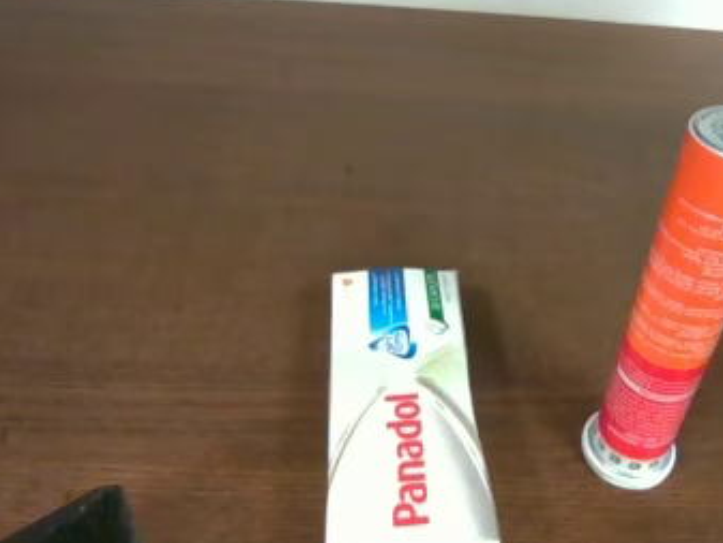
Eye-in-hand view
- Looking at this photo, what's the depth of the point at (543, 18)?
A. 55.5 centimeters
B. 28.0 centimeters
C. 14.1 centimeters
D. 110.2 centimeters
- A
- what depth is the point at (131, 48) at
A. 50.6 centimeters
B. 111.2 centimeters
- A
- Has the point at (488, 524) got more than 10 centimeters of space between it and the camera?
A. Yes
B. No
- A
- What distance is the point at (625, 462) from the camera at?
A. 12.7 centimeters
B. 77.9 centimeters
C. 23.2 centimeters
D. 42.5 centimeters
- C
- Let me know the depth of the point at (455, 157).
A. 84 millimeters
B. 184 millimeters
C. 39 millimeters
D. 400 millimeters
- D
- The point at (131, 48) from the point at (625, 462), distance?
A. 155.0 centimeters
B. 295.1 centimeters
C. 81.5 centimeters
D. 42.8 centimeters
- D
